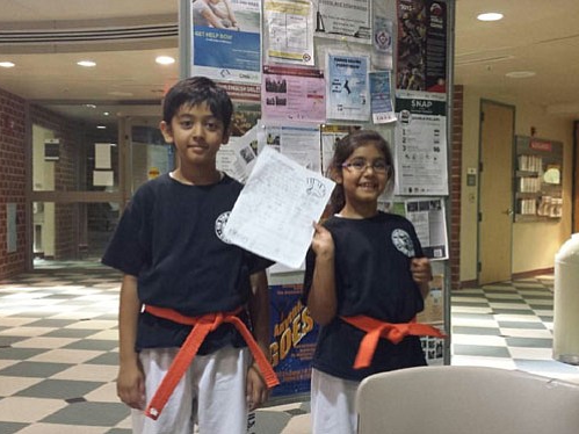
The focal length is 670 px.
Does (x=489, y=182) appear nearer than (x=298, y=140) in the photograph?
No

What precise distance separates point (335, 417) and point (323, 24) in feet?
4.04

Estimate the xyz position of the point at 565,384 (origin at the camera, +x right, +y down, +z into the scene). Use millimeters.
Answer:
(474, 288, 1134)

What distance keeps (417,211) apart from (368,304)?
2.61 ft

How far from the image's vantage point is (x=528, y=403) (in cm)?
116

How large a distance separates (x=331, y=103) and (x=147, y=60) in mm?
5071

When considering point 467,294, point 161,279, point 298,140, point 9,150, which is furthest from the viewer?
point 9,150

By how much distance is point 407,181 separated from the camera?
7.67 ft

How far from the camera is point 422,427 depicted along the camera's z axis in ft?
3.87

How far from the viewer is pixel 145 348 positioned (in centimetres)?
157

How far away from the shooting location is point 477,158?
826 centimetres

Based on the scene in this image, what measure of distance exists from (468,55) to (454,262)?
2662 mm

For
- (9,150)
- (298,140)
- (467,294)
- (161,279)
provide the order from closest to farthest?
(161,279)
(298,140)
(467,294)
(9,150)

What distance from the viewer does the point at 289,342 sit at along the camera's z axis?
2206 millimetres

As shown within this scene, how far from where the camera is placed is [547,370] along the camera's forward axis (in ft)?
14.3

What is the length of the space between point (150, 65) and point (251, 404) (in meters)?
6.02

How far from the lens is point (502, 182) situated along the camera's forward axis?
344 inches

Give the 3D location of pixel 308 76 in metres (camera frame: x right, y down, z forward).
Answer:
(0.06, -0.46, 2.17)

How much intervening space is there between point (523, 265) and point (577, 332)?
5006mm

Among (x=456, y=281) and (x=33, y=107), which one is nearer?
(x=456, y=281)

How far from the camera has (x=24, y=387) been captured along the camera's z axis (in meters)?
3.99

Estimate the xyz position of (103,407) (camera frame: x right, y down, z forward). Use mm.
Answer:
(-986, 1015, 3583)

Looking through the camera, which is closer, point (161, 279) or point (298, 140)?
point (161, 279)
